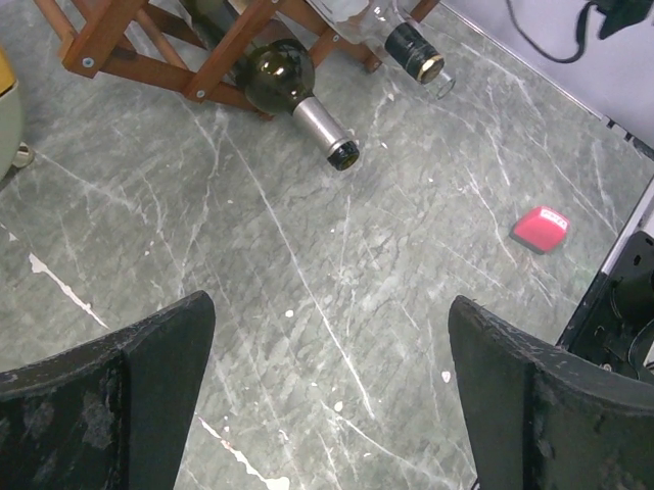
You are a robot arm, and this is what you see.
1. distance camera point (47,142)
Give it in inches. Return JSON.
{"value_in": 17.8}
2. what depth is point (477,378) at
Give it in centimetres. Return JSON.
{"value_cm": 11.3}
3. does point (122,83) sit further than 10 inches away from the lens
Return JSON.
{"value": true}
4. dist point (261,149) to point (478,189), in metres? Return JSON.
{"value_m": 0.252}
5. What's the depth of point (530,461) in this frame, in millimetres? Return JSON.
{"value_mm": 80}
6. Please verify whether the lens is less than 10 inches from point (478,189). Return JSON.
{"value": false}
